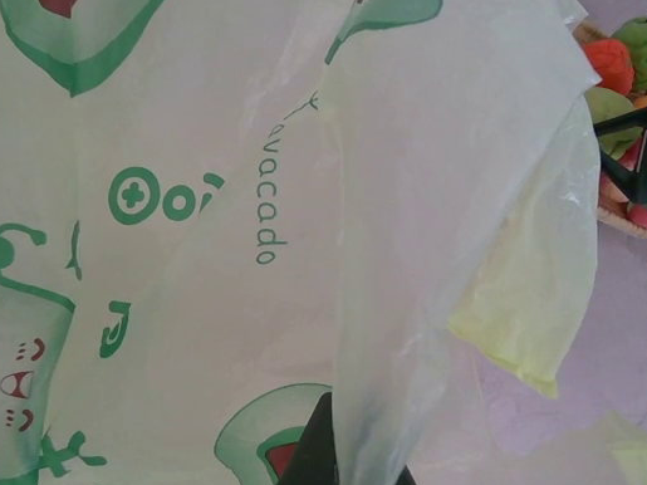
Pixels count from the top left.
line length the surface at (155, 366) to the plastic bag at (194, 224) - 7.6 centimetres
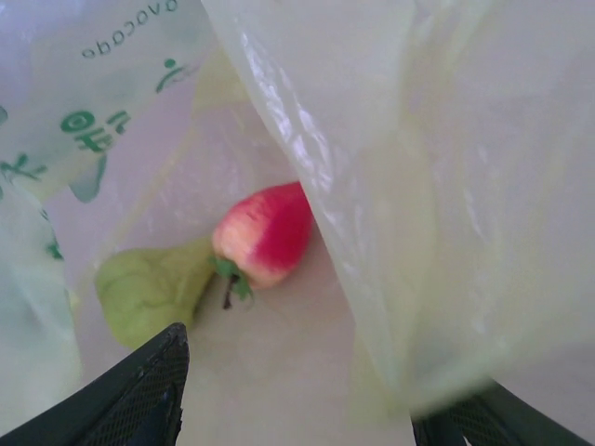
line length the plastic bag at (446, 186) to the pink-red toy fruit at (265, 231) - 11.4 centimetres
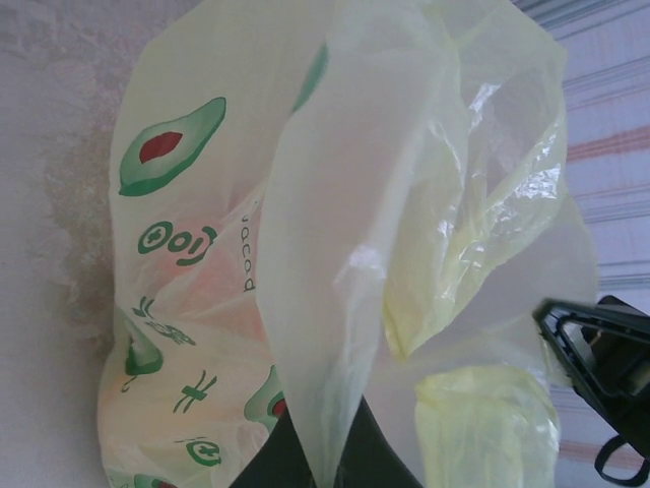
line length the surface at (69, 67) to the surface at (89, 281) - 15.4 centimetres
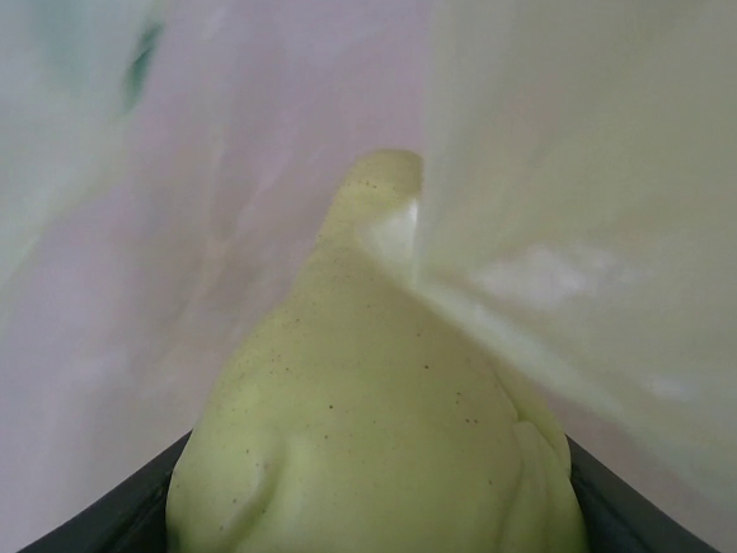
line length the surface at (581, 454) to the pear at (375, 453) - 3.8 centimetres
